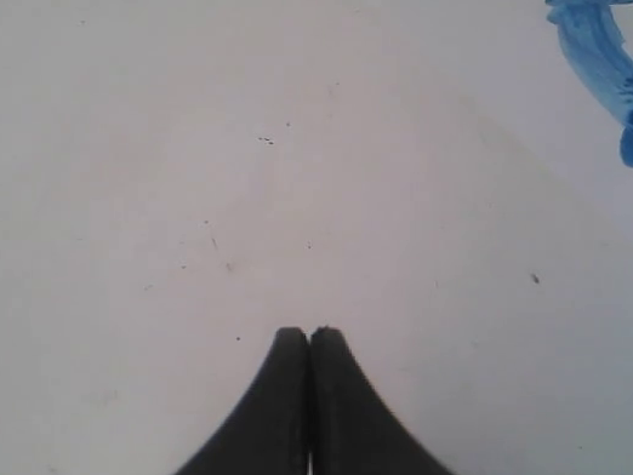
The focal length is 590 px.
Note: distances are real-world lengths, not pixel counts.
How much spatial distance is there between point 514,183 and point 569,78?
0.085 meters

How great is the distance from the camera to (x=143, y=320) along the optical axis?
0.265 metres

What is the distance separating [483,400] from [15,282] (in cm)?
21.3

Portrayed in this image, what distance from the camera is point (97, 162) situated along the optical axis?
318 mm

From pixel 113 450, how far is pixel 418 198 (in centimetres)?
17.5

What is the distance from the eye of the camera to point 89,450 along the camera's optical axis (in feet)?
0.768

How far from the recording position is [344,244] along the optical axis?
0.283 meters

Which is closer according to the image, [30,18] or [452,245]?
[452,245]

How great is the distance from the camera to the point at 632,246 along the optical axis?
0.902 ft

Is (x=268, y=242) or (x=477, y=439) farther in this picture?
(x=268, y=242)

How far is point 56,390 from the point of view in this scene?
0.248 metres

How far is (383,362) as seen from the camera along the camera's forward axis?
0.819 feet

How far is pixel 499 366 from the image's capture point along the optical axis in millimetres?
247

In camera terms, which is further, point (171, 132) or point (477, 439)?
point (171, 132)

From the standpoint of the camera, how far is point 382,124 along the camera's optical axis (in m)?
0.325

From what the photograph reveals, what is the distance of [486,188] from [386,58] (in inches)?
4.31

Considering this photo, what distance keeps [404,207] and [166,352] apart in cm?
13.0

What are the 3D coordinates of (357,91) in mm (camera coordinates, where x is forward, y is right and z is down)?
(341, 23, -84)

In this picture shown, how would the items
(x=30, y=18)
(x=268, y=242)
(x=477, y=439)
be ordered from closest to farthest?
(x=477, y=439), (x=268, y=242), (x=30, y=18)

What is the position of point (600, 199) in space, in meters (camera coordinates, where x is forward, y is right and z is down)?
(0.289, 0.135, -0.018)

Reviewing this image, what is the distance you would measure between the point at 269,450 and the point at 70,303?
0.727ft

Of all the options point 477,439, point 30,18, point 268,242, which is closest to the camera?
point 477,439

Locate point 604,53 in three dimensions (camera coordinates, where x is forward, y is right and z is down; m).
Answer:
(0.346, 0.165, -0.106)
